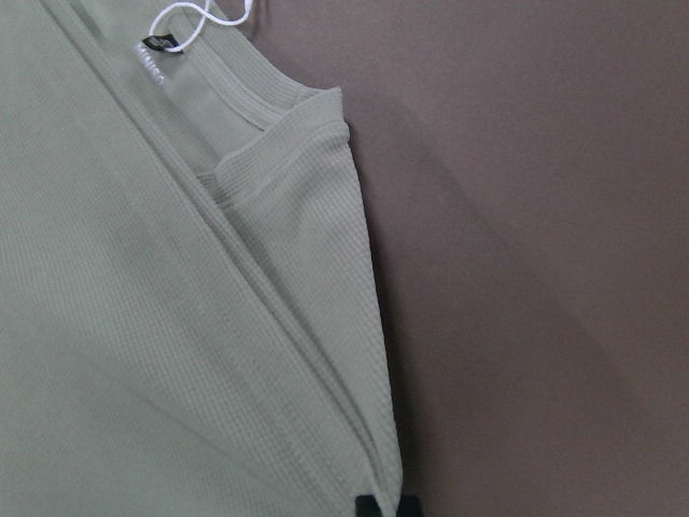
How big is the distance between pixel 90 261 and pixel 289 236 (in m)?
0.100

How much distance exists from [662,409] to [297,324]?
0.144 m

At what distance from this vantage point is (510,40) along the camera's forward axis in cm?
21.0

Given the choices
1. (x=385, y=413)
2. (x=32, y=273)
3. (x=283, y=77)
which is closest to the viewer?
(x=385, y=413)

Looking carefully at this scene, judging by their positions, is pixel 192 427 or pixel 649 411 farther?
pixel 192 427

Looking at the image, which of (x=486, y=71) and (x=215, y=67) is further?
(x=215, y=67)

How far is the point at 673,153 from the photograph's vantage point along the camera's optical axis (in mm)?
194

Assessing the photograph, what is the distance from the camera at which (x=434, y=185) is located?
21.1cm

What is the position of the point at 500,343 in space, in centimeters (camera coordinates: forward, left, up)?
(20.0, -6.2, -3.5)

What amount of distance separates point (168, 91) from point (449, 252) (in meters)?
0.154

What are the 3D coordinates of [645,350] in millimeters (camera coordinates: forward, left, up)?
(188, -113, -35)

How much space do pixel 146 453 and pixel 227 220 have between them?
0.111 meters

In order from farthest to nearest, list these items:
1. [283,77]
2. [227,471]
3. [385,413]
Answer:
1. [283,77]
2. [227,471]
3. [385,413]

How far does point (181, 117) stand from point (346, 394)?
0.490ft

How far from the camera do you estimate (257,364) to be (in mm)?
205

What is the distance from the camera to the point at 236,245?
22.2cm

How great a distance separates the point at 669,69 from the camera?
7.77 inches

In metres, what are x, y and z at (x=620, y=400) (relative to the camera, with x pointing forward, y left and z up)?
(0.188, -0.104, -0.054)

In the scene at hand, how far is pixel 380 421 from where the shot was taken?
17.8cm

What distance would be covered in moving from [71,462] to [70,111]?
6.81 inches

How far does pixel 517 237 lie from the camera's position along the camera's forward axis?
0.202 metres

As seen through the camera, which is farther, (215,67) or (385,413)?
(215,67)

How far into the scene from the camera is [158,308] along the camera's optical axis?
221 millimetres
